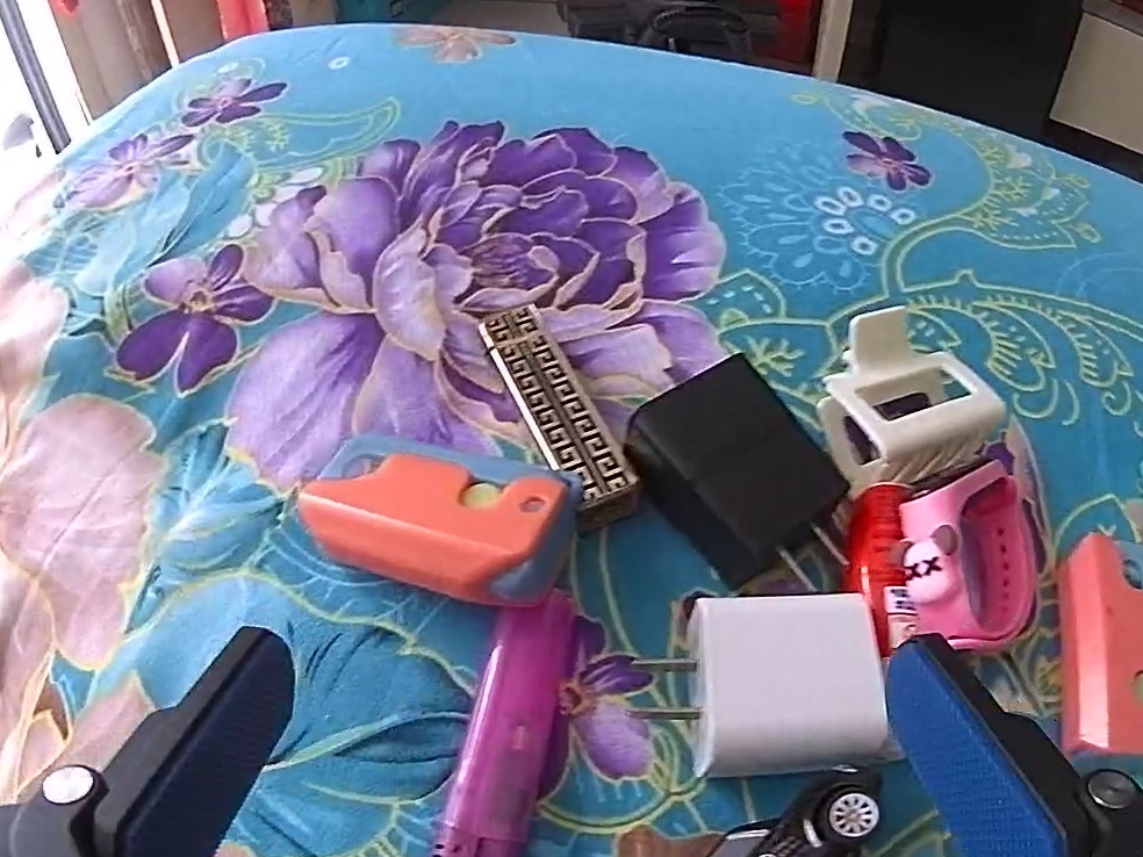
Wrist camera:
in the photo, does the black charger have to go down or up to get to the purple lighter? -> down
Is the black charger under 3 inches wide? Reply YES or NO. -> YES
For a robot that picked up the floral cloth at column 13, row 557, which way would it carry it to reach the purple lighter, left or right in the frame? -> right
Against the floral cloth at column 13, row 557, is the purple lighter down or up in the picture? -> down
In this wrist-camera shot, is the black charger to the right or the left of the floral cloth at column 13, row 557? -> right
